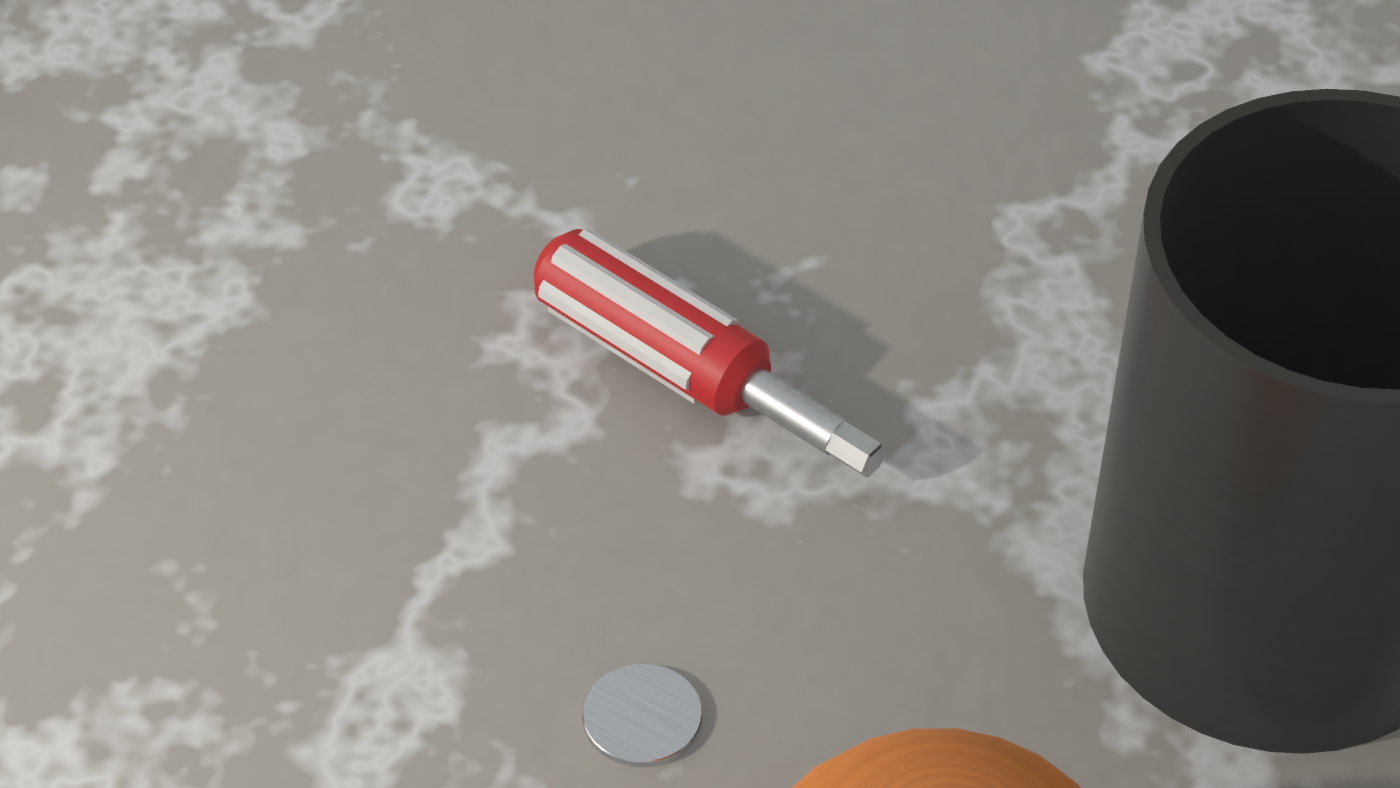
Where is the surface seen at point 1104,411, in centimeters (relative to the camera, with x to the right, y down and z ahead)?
(8.7, 0.4, 65.3)

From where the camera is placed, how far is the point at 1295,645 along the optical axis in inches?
22.41

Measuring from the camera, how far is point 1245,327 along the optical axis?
0.612m

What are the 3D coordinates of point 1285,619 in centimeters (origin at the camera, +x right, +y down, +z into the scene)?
(10.9, 4.2, 56.4)

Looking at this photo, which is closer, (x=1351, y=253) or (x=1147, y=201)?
(x=1147, y=201)

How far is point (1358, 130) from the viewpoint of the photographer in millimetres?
571

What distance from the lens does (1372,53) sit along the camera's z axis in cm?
72.9

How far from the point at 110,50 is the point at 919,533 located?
0.237 metres

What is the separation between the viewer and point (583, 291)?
2.144 feet

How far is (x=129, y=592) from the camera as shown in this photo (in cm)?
61.9

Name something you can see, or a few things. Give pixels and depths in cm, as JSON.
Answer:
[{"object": "coin", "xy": [642, 715], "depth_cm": 59.8}]

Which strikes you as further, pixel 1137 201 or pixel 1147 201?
pixel 1137 201

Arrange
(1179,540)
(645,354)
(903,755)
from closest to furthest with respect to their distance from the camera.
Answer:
(903,755)
(1179,540)
(645,354)

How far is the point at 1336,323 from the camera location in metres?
0.610

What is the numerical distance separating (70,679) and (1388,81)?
339 mm

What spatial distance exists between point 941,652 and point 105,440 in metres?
0.183

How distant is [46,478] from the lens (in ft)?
2.095

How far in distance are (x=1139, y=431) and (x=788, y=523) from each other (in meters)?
0.097
